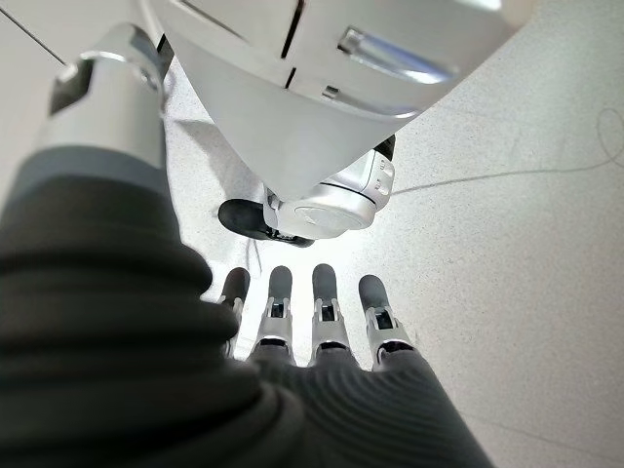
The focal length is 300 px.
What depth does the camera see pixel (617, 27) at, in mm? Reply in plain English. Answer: The depth of pixel (617, 27) is 682 mm.
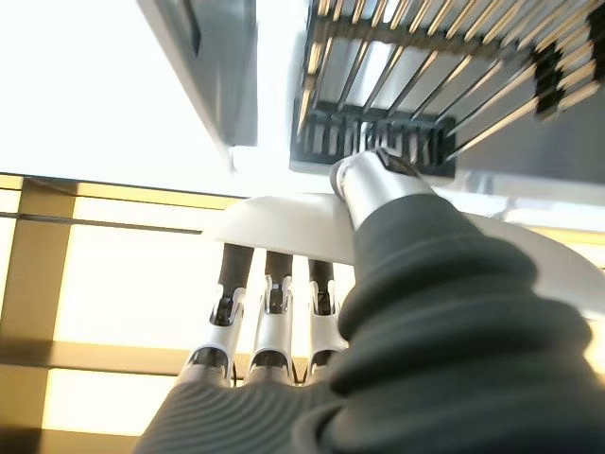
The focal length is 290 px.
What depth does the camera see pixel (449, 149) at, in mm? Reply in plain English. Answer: The depth of pixel (449, 149) is 330 mm.
